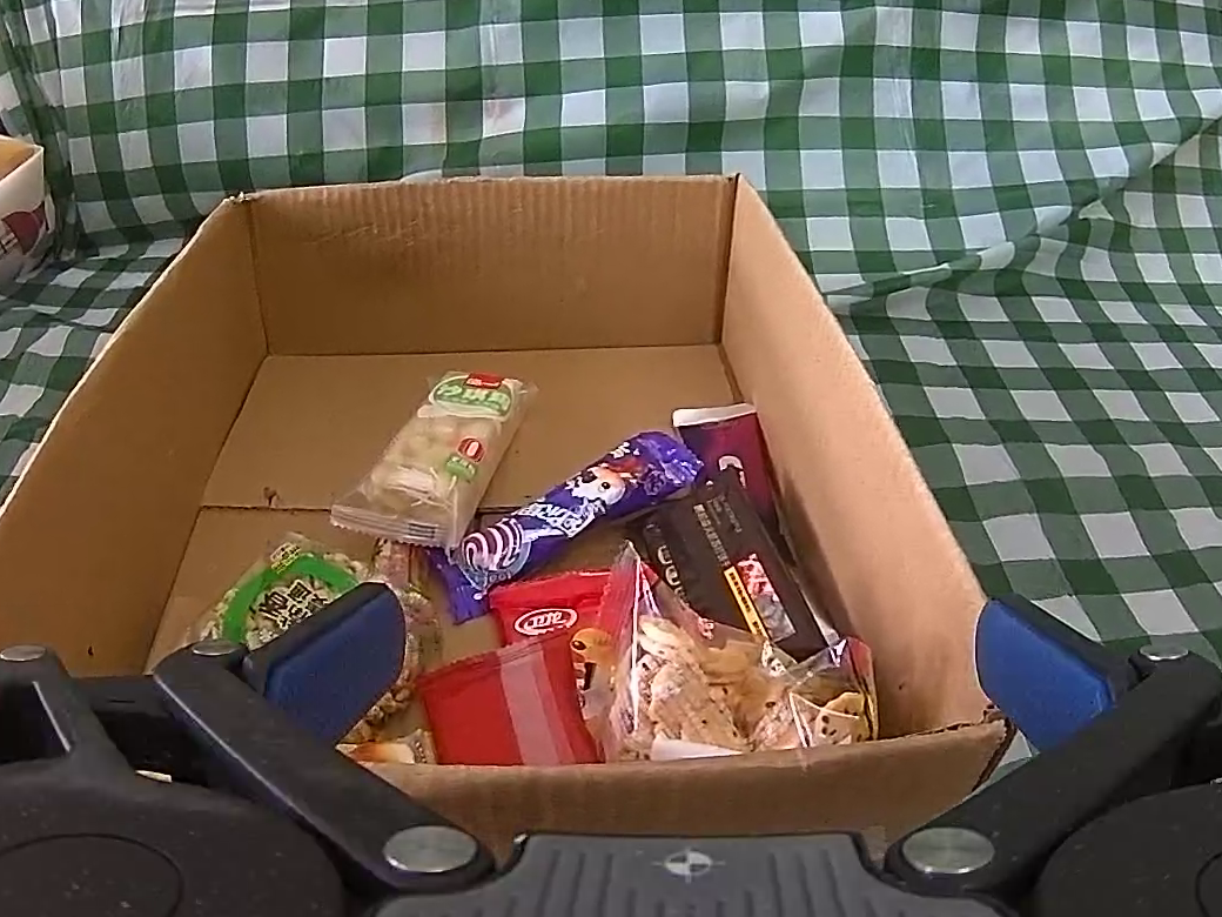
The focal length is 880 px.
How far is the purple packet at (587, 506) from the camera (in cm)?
37.1
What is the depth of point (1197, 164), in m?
0.68
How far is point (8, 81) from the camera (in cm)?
53.3
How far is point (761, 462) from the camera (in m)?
0.40
